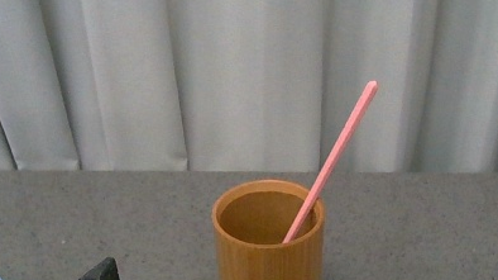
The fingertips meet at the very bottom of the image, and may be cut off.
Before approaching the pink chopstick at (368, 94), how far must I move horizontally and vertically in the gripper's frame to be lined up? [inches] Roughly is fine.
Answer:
right: 2 in / down: 3 in
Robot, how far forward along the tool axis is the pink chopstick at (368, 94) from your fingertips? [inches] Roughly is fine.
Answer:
10 in
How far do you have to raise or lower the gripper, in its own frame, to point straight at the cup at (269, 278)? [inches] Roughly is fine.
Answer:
down: 7 in
